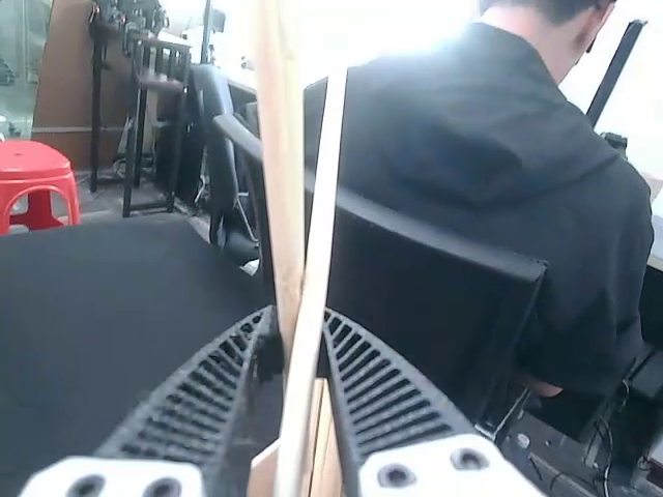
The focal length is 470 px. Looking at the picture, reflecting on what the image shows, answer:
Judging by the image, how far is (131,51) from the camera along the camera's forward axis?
108.6 cm

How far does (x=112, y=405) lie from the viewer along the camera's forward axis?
0.368 metres

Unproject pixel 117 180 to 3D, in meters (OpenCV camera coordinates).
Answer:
(-0.552, -0.161, 1.254)

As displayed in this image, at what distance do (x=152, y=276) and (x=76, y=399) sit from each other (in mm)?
173

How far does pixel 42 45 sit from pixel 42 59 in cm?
3.9

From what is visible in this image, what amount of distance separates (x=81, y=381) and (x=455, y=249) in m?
0.318

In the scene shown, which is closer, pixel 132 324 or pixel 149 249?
pixel 132 324

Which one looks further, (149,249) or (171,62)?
(171,62)

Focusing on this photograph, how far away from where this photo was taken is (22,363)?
37.8 cm

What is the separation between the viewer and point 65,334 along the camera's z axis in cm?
41.5

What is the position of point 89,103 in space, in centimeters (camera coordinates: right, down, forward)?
(-57.8, -33.8, 115.7)

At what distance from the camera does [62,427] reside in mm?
343

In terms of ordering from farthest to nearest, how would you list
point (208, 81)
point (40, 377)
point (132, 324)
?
point (208, 81) > point (132, 324) > point (40, 377)

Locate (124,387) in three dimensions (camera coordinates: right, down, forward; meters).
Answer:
(-0.163, 0.119, 0.384)

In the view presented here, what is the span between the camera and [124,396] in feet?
1.238

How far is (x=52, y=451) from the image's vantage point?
0.326 meters

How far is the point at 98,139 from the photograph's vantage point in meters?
1.176

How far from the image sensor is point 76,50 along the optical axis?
1101 mm

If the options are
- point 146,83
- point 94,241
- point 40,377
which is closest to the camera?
point 40,377

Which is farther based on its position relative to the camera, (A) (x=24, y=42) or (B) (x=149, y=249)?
(A) (x=24, y=42)

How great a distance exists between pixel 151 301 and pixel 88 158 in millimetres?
880

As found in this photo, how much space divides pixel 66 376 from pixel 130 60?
95.6cm

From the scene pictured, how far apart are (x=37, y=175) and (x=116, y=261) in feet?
1.451
